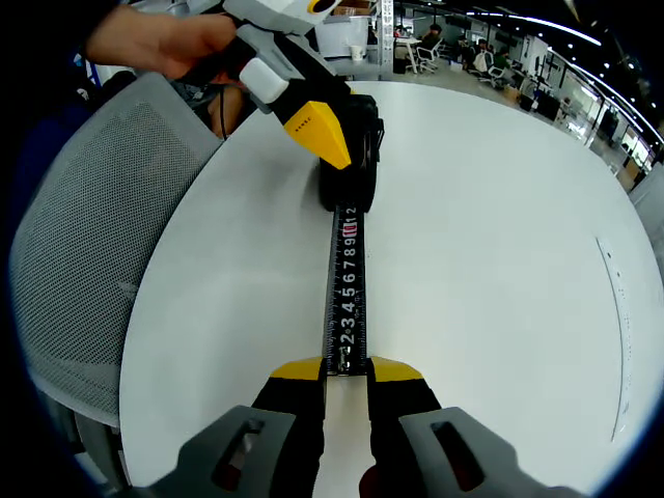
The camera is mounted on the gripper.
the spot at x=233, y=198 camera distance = 21.2 cm
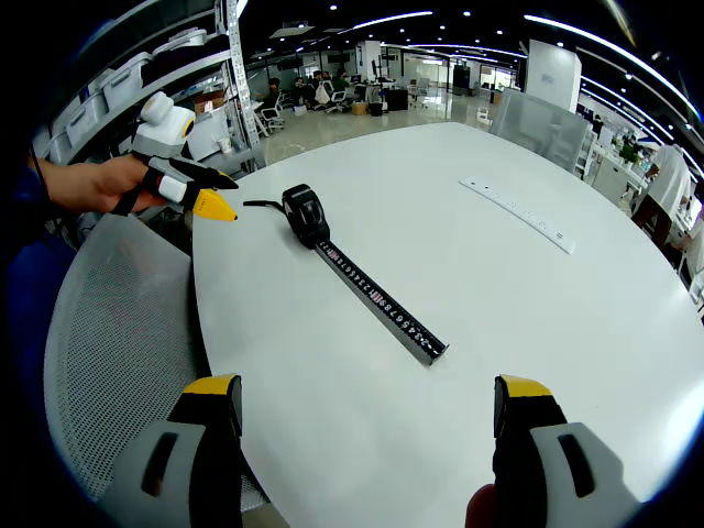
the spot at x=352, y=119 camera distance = 382.2 cm
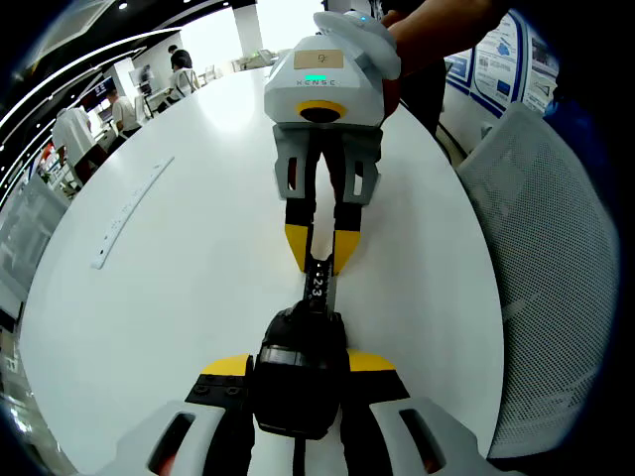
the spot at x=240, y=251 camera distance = 23.0 cm
